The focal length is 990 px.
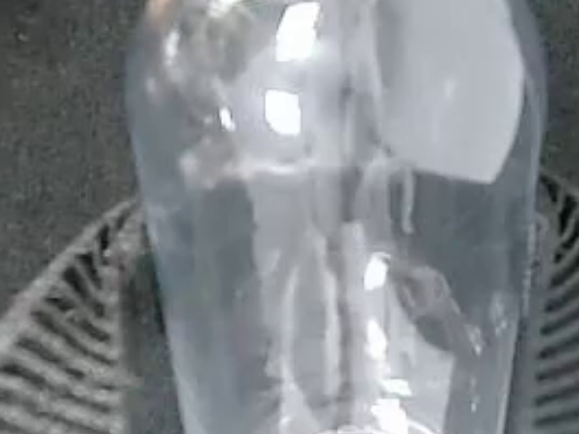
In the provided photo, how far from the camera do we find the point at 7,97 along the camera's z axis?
223 mm

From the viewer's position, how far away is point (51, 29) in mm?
223

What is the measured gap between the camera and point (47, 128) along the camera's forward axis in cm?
22.3

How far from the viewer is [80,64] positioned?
0.732 feet

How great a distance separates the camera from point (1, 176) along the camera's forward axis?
0.731 feet

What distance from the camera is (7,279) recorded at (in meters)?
0.223

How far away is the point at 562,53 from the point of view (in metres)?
0.223
